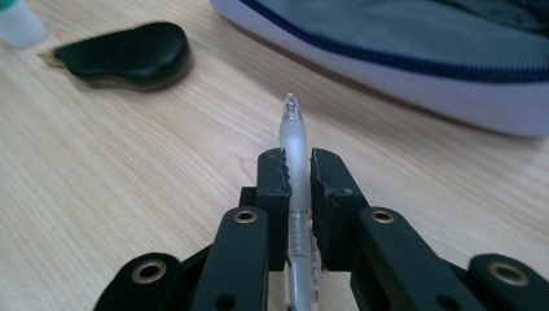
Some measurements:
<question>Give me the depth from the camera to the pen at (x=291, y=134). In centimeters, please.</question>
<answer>10.7 cm</answer>
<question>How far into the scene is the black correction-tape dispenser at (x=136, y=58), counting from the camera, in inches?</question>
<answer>6.3 in</answer>
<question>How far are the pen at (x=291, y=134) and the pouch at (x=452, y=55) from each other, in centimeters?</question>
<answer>11.9 cm</answer>
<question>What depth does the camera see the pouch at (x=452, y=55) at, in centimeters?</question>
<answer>15.9 cm</answer>
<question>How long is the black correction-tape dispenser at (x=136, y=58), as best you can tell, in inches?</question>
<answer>2.7 in</answer>
